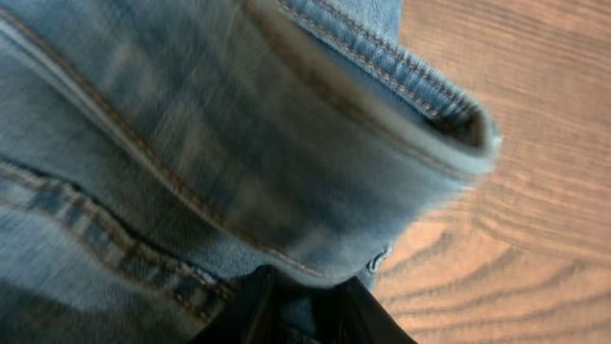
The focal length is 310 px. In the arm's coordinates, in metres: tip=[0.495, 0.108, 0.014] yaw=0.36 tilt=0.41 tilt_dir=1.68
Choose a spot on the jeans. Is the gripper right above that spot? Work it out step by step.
Jeans: at (234, 138)
Going straight down, the gripper lands at: (303, 281)
Offset right in the image: about -0.023 m
Offset up in the image: about 0.045 m
Image right, in the arm's axes = (cos(yaw), sin(yaw)) = (cos(0.36), sin(0.36)) = (0.936, 0.352)
Image up, in the arm's axes = (-sin(yaw), cos(yaw)) = (-0.352, 0.936)
Move = offset right * image right + offset up * image up = -0.023 * (0.936, 0.352) + 0.045 * (-0.352, 0.936) = (-0.037, 0.034) m
Goal = tip + move = (0.495, 0.108) + (-0.037, 0.034) = (0.458, 0.142) m
Distance to move = sqrt((-0.037)^2 + 0.034^2) = 0.050 m
Lined up (within 0.02 m)? 0.050 >= 0.02, so no
